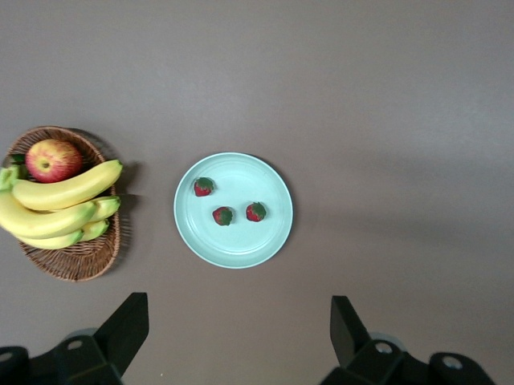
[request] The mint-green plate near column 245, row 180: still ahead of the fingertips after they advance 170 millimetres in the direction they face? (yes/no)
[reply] yes
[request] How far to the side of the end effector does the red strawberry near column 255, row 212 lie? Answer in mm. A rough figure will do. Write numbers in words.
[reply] four millimetres right
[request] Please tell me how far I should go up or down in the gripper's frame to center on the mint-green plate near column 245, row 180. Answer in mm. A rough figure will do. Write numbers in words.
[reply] fifty-six millimetres up
